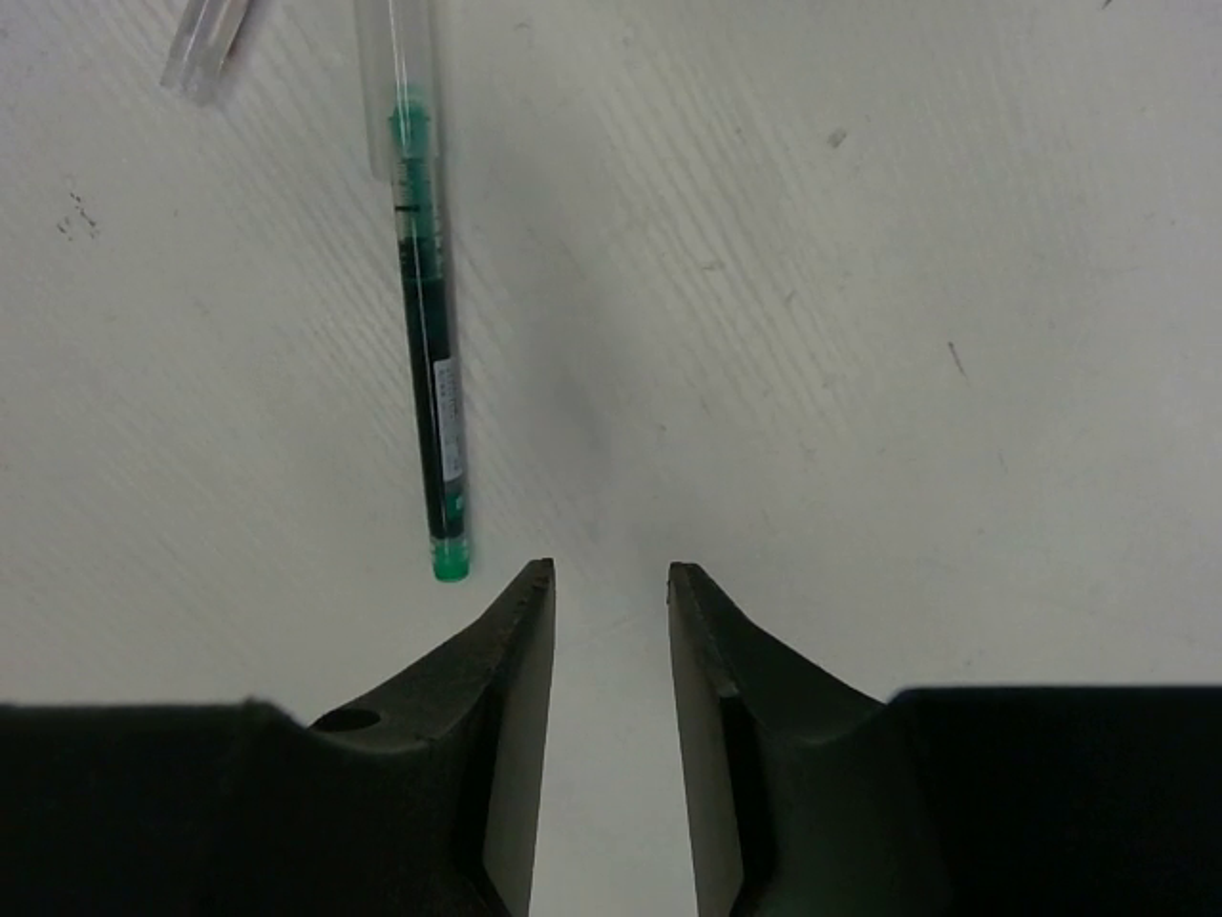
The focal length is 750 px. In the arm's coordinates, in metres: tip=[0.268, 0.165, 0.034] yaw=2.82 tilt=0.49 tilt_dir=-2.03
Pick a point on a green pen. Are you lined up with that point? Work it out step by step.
Green pen: pixel (392, 27)
Spot straight below the gripper: (598, 488)
Gap right in the picture ≈ -0.041 m
Gap up in the picture ≈ 0.105 m
Picture right, in the arm's axes = (cos(yaw), sin(yaw)) = (cos(2.82), sin(2.82)) = (-0.949, 0.316)
Picture up, in the arm's axes = (-sin(yaw), cos(yaw)) = (-0.316, -0.949)
Move = gap right × picture right + gap up × picture up = -0.041 × (-0.949, 0.316) + 0.105 × (-0.316, -0.949) = (0.006, -0.113) m
Goal = tip + move = (0.268, 0.165) + (0.006, -0.113) = (0.274, 0.052) m
Length of the move = √(0.006² + (-0.113)²) = 0.113 m
Lined up (within 0.02 m)? 0.113 ≥ 0.02, so no
